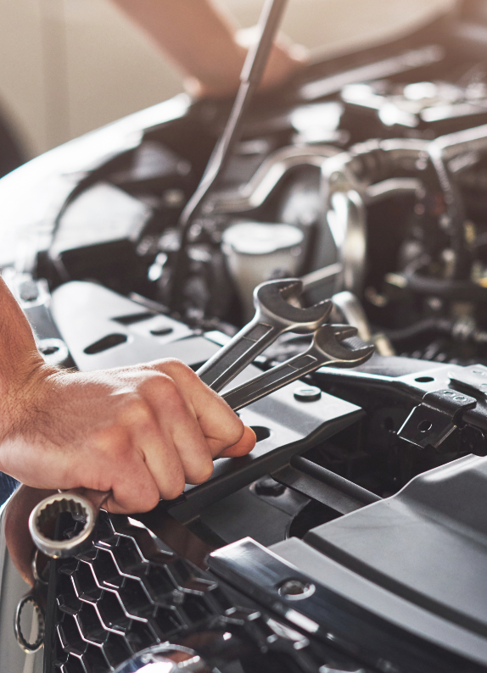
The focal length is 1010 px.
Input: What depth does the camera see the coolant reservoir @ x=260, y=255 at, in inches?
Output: About 36.7 inches
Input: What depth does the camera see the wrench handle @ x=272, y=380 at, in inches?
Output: About 25.7 inches
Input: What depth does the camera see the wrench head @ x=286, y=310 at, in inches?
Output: About 27.6 inches
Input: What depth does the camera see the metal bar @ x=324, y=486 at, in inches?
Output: About 23.8 inches
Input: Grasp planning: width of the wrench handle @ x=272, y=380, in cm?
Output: About 1.3 centimeters
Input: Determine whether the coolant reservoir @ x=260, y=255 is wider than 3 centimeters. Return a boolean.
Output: True
